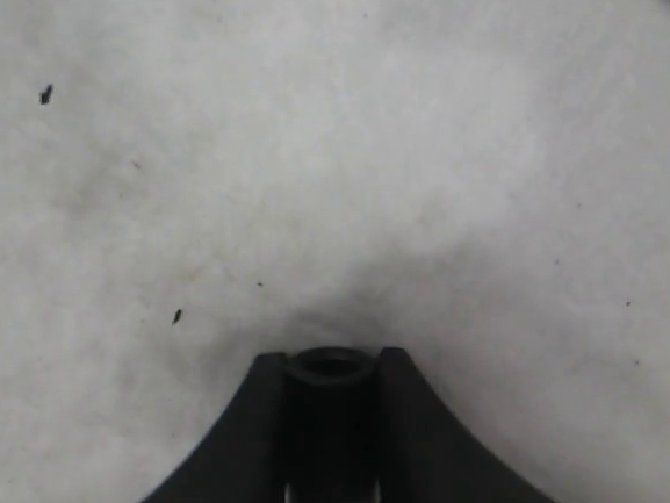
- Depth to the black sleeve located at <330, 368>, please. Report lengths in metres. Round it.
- ~0.12 m
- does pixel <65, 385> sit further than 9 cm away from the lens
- Yep
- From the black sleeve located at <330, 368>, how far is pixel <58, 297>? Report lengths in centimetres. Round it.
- ~7 cm
